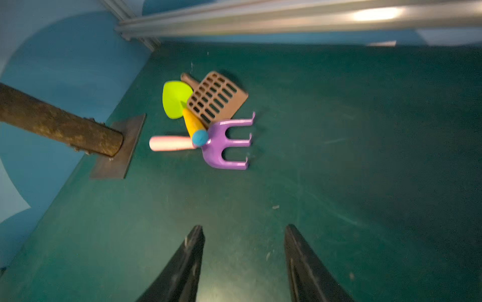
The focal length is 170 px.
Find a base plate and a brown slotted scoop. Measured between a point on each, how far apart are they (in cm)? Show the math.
Base plate: pixel (109, 168), depth ≈ 38.5 cm
Brown slotted scoop: pixel (218, 98), depth ≈ 28.6 cm
Offset in the image plane ≈ 29.1 cm
Depth offset = 38.5 − 28.6 = 9.9 cm
Straight-line distance = √(offset in the image plane² + depth offset²) = √(29.1² + 9.9²) = 30.7 cm
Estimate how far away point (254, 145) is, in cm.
24.1
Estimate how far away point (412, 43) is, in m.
0.197
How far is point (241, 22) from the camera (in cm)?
25.6
